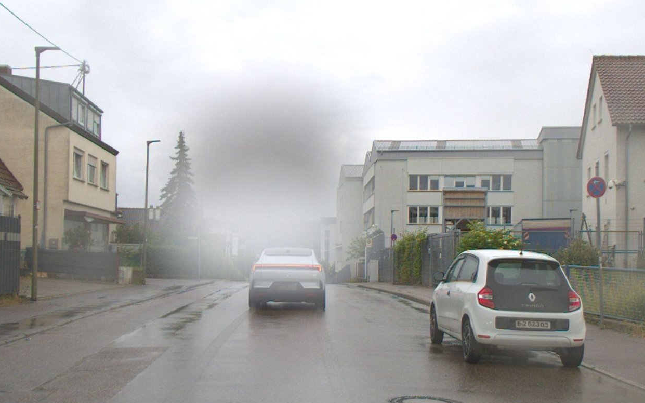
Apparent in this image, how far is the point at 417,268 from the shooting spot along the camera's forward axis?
41461 millimetres

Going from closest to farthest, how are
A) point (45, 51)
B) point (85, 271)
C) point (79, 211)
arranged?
point (45, 51) < point (85, 271) < point (79, 211)

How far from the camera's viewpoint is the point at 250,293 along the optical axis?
20378 mm

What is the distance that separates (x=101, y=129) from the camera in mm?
46441

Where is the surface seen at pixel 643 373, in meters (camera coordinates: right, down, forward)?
(4.16, 2.12, 10.80)

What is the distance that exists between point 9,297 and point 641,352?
14313mm

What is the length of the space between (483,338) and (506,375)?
0.55 m

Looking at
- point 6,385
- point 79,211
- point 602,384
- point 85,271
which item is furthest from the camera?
point 79,211

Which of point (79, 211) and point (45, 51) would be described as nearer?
point (45, 51)

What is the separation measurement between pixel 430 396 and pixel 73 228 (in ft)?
105

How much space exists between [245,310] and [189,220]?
4703 cm

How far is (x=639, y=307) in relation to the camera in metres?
16.4

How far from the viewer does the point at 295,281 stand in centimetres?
2026

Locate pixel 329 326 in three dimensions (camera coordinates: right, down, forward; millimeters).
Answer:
(141, 2260, 15771)

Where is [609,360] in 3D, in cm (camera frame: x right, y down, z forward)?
(416, 219, 1207)

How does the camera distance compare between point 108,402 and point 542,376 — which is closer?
point 108,402

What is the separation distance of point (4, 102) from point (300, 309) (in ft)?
76.7

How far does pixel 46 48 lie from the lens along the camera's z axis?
21.4 m

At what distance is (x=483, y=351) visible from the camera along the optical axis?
11526 millimetres

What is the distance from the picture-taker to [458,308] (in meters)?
12.7

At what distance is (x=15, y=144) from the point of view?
124 feet

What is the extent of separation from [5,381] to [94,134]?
36.8 meters

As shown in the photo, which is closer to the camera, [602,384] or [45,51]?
[602,384]
